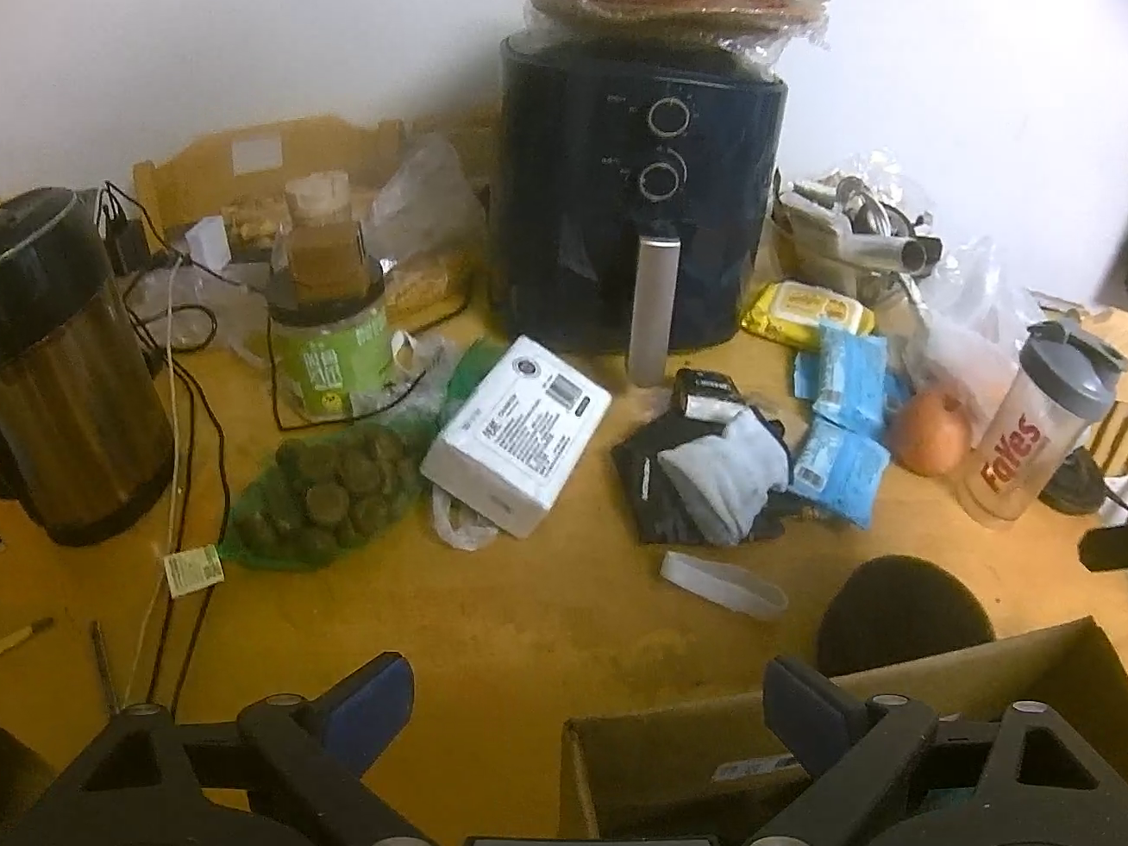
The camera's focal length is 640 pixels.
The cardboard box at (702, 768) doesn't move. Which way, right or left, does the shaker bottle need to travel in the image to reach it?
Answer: Left.
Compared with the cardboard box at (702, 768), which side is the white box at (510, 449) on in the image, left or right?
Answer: Left.
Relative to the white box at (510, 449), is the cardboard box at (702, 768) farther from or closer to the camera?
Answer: Closer.
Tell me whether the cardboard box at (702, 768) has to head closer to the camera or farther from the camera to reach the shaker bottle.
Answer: Farther.
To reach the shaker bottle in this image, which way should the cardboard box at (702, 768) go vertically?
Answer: Up.
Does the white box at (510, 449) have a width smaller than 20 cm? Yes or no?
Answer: Yes.
